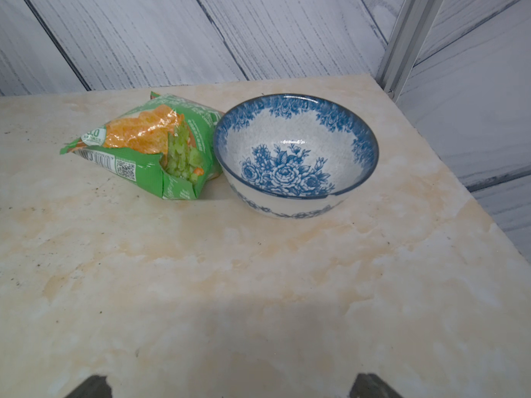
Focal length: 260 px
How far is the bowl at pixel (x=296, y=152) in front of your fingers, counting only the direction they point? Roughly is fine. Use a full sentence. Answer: The axial distance from the jaws to the bowl is 0.17 metres.
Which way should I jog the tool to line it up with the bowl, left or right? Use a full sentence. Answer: Measured against the claw, the bowl lies right.
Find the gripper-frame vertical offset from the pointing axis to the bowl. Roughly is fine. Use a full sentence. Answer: In the end effector frame, the vertical misalignment between the approach axis and the bowl is 0.04 metres up.
